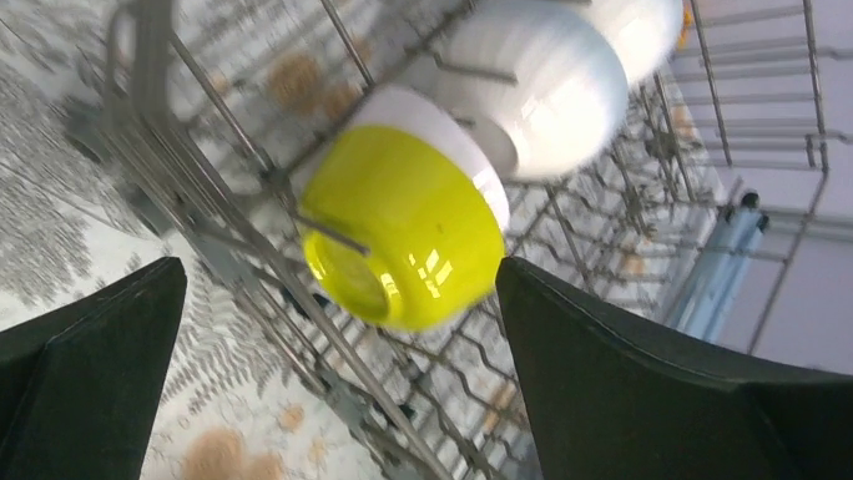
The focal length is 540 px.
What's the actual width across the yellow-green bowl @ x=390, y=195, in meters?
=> I'd estimate 0.102 m.
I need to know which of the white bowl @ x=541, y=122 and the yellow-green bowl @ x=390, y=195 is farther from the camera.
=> The farther one is the white bowl.
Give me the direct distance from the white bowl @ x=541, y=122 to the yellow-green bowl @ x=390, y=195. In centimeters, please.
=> Looks like 10.0 cm.
